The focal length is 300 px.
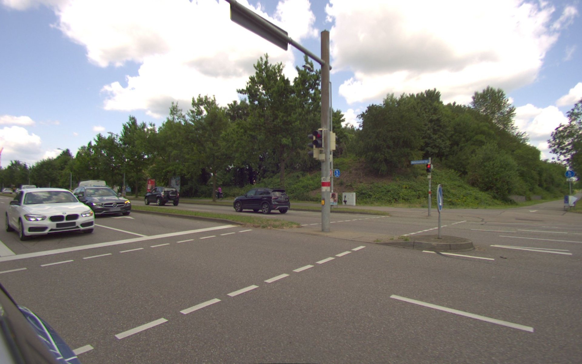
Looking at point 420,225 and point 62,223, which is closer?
point 62,223

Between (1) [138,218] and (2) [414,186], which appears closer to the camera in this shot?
(1) [138,218]

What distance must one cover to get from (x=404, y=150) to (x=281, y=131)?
14.1 m

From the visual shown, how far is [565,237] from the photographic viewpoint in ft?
30.9

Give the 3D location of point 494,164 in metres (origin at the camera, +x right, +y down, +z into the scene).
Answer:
(23.14, -1.74, 33.58)

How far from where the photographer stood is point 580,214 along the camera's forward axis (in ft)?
68.8

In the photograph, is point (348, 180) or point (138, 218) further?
point (348, 180)

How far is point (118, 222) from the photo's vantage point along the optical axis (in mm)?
12310

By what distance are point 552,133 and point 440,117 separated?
1310 cm

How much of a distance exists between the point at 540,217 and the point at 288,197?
15125mm

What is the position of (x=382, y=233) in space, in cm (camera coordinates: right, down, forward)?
(301, 160, 946)

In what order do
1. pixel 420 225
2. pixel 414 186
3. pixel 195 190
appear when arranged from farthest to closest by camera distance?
pixel 195 190 > pixel 414 186 > pixel 420 225

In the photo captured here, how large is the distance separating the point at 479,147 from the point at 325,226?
39.8 metres

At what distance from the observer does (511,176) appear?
32.9m

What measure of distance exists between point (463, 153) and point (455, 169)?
222 centimetres

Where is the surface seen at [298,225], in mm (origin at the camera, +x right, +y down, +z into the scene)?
(436, 1569, 10923)

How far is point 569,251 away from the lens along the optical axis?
6789 millimetres

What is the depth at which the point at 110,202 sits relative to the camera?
46.4 ft

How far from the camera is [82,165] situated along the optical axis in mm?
58850

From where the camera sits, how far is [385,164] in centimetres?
3156

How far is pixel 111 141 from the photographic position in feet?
143

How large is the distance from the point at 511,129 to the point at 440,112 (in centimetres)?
1258

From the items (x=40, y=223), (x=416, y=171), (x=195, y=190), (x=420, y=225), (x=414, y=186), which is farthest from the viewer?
(x=195, y=190)
